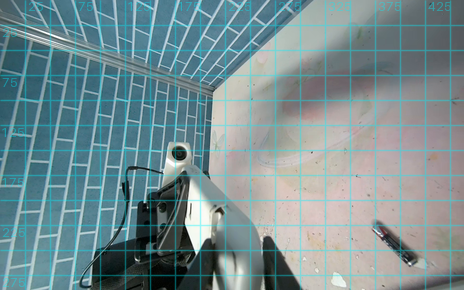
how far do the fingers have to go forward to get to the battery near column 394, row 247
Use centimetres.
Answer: 5.6
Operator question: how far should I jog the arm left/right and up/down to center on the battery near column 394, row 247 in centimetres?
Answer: 18.1 to the right; 8.5 down
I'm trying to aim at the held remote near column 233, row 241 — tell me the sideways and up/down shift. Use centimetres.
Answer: 0.0 to the left; 1.5 up
